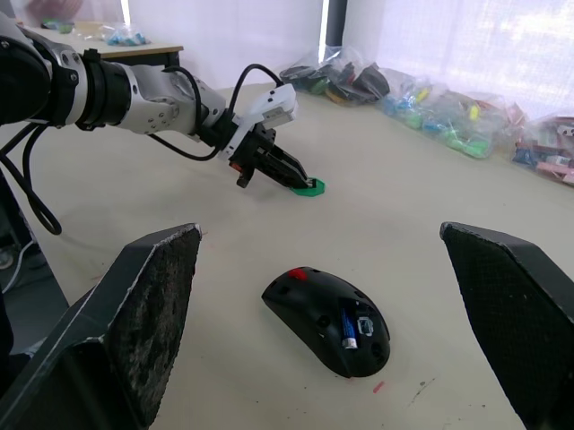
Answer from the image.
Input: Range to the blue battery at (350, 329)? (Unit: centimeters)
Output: Approximately 24.9 centimeters.
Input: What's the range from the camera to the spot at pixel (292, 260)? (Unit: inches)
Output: Approximately 13.6 inches.
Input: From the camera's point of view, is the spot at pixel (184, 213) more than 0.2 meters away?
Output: Yes.
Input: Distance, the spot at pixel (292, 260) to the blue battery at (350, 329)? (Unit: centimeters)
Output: Approximately 11.0 centimeters.
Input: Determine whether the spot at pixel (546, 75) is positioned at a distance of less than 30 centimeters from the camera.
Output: No.
